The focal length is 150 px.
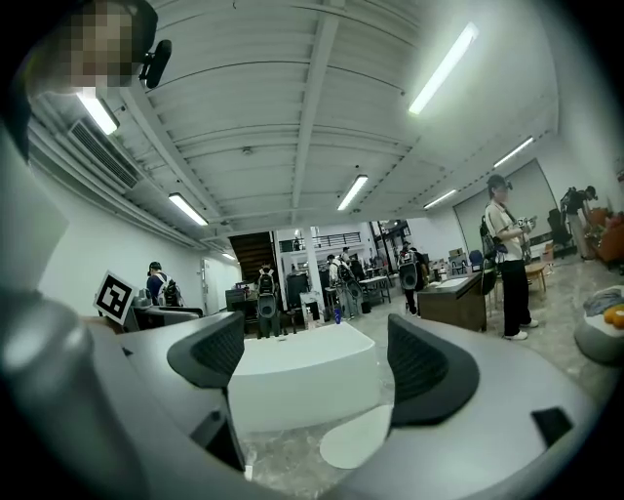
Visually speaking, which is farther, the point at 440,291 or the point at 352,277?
the point at 352,277

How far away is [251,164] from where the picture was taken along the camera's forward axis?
76.75 inches

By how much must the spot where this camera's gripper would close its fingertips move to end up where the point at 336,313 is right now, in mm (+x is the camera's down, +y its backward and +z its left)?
(721, -1455, -276)

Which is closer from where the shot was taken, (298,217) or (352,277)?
(352,277)

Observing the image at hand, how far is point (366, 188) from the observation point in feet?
10.464

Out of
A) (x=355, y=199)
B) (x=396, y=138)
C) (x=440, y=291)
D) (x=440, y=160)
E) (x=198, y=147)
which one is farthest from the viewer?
(x=355, y=199)

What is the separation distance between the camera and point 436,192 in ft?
10.853

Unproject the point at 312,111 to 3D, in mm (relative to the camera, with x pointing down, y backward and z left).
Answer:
(-1373, -1210, 6)

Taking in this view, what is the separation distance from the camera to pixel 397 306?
3.269 m

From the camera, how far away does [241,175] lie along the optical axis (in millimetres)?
2117

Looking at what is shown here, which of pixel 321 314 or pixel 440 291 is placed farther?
pixel 321 314

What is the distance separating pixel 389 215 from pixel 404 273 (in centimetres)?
264.3

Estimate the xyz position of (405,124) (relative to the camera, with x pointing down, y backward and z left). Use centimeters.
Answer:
(-170.0, -152.2, -129.6)

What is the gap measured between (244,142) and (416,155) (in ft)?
8.721

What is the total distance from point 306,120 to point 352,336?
2.192 metres

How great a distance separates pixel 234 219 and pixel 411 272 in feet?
13.429

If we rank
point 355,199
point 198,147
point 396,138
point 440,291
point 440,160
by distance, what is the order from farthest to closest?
point 355,199
point 440,160
point 396,138
point 198,147
point 440,291

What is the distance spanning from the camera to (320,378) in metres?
0.781

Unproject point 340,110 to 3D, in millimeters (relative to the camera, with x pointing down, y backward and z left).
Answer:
(-1567, -1349, -323)

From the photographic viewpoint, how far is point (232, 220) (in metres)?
3.496

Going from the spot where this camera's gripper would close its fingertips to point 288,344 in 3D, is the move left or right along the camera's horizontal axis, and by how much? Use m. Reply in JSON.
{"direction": "left", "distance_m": 0.227}

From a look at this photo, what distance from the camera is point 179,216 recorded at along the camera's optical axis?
2.565 metres

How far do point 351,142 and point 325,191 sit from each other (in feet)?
4.397

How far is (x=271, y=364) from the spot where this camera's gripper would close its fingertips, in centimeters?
114.3

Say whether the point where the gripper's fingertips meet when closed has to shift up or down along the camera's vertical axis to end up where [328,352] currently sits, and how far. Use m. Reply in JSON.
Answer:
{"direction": "down", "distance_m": 0.751}

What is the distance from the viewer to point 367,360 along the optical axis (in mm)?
852

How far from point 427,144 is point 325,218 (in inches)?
120.75
